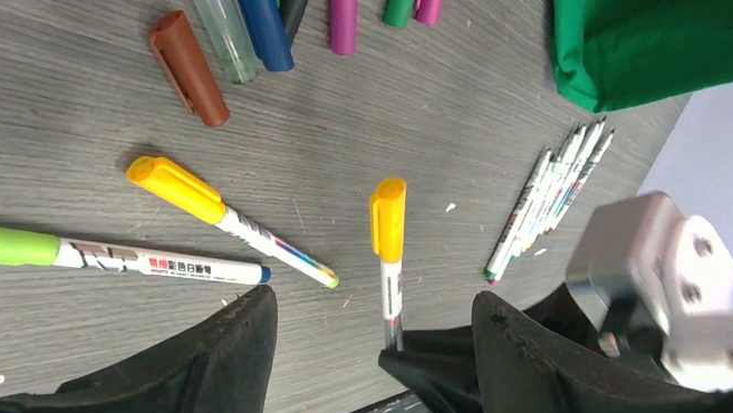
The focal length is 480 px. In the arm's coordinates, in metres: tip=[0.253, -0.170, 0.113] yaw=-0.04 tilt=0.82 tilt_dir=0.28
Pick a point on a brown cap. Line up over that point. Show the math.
Brown cap: pixel (174, 45)
Where the gripper would land: (210, 179)
Gap right in the picture ≈ -0.006 m
Gap up in the picture ≈ 0.059 m
Picture right, in the arm's axes = (cos(yaw), sin(yaw)) = (cos(-0.04), sin(-0.04)) = (0.999, -0.040)
Picture up, in the arm's axes = (-sin(yaw), cos(yaw)) = (0.040, 0.999)
Move = gap right · picture right + gap up · picture up = -0.006 · (0.999, -0.040) + 0.059 · (0.040, 0.999) = (-0.004, 0.059) m
New position = tip + move = (0.253, -0.170) + (-0.004, 0.059) = (0.249, -0.111) m
Length of the move = √((-0.004)² + 0.059²) = 0.059 m
Lined up to begin with (within 0.02 m)? 0.059 ≥ 0.02, so no
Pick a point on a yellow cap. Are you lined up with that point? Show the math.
Yellow cap: pixel (155, 173)
Where the gripper would land: (210, 179)
Gap right in the picture ≈ -0.024 m
Gap up in the picture ≈ 0.017 m
Picture right, in the arm's axes = (cos(yaw), sin(yaw)) = (cos(-0.04), sin(-0.04)) = (0.999, -0.040)
Picture up, in the arm's axes = (-sin(yaw), cos(yaw)) = (0.040, 0.999)
Move = gap right · picture right + gap up · picture up = -0.024 · (0.999, -0.040) + 0.017 · (0.040, 0.999) = (-0.023, 0.018) m
New position = tip + move = (0.253, -0.170) + (-0.023, 0.018) = (0.230, -0.152) m
Length of the move = √((-0.023)² + 0.018²) = 0.029 m
Lined up (within 0.02 m)? 0.029 ≥ 0.02, so no
